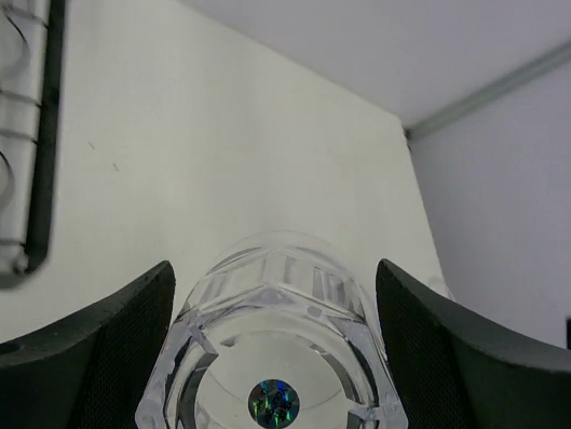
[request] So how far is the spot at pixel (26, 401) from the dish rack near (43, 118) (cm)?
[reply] approximately 38.9 cm
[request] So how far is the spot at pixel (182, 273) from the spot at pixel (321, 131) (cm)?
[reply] approximately 36.4 cm
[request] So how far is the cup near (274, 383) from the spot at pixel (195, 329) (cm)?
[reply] approximately 2.7 cm
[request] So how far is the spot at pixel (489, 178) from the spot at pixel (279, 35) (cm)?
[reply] approximately 51.9 cm
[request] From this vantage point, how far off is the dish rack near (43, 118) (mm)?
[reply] approximately 383 mm
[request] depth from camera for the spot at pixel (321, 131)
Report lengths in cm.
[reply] approximately 68.8 cm
